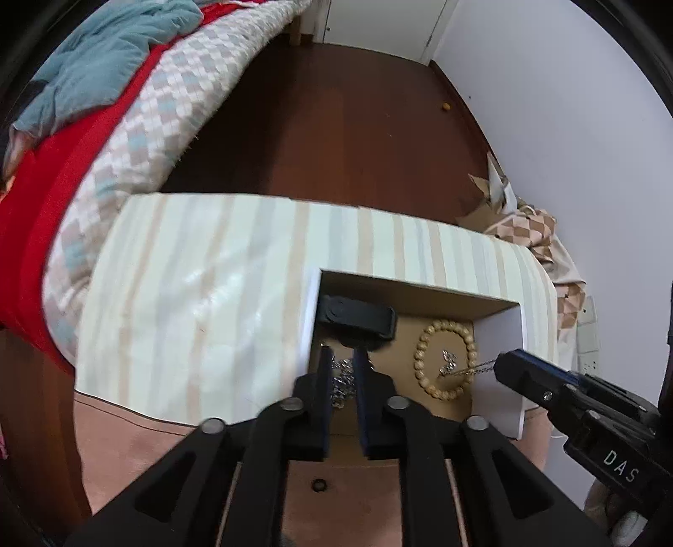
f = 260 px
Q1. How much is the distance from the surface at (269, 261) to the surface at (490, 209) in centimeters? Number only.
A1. 70.7

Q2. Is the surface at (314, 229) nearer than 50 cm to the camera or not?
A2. Yes

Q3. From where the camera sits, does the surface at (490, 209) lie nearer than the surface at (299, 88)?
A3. Yes

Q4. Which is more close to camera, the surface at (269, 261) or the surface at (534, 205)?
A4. surface at (269, 261)

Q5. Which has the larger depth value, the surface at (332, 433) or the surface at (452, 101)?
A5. surface at (452, 101)

